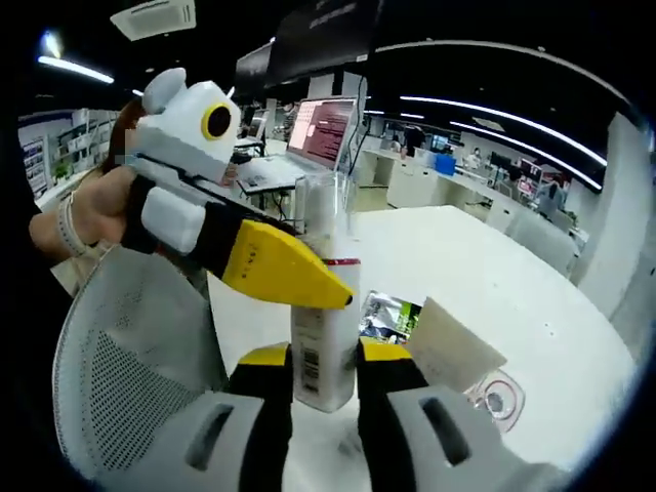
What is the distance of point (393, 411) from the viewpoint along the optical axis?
4.8 centimetres

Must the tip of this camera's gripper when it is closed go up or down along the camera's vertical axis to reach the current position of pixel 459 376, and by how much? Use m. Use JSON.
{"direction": "down", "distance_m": 0.019}

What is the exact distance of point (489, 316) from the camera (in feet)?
1.09

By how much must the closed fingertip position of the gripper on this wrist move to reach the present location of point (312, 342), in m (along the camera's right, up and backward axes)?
(-0.018, 0.009, 0.032)

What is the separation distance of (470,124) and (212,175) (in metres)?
6.28

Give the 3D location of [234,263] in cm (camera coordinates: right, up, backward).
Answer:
(-3.5, -0.7, -7.6)

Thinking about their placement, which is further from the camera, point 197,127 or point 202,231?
point 197,127

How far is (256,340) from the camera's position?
0.27m

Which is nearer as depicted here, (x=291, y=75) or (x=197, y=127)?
(x=197, y=127)

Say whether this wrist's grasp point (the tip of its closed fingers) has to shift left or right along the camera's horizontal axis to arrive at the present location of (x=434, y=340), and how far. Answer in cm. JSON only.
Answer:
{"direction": "right", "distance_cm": 5.0}

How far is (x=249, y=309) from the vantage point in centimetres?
31.9

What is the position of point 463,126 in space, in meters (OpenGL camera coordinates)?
(3.619, 3.116, -4.166)

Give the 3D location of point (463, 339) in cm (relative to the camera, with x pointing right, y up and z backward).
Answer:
(7.2, -4.9, -8.8)

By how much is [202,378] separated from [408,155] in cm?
356.7

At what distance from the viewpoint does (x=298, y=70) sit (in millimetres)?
477

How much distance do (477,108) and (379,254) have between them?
5.17 m

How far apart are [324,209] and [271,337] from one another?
0.24 metres

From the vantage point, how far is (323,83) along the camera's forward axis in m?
3.53

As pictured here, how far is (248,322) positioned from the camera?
29.4cm

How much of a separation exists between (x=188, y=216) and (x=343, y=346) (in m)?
0.09

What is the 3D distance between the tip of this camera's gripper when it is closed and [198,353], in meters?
0.22

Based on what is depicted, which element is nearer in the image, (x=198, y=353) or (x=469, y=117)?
(x=198, y=353)

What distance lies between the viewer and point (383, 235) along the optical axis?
0.60 meters

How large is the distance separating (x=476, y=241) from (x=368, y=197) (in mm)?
2689

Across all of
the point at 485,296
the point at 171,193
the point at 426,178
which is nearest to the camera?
the point at 171,193

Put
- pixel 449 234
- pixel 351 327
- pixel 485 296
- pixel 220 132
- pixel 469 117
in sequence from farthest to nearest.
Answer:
pixel 469 117 > pixel 449 234 > pixel 485 296 > pixel 220 132 > pixel 351 327

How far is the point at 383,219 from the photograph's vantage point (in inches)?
27.48
